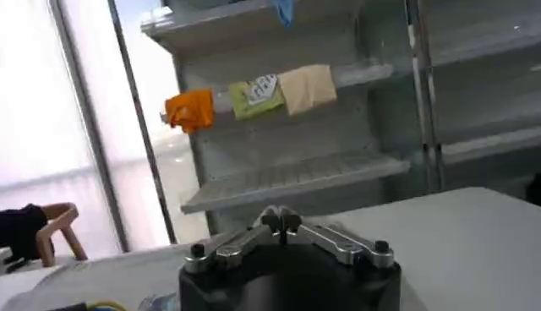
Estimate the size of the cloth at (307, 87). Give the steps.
Physical size: about 18.4 cm
Edges: (284, 95), (331, 80)
Size in pixels = sqrt((331 - 284)^2 + (95 - 80)^2) = 49 px
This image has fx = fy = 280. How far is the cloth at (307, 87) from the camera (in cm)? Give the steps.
Depth = focal length * physical size / size in pixels = 280 * 18.4 / 49 = 105.1 cm
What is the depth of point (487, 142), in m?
1.094
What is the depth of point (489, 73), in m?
1.332
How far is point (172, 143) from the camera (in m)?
1.686
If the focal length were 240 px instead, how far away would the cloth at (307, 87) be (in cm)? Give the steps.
Depth = focal length * physical size / size in pixels = 240 * 18.4 / 49 = 90.1 cm
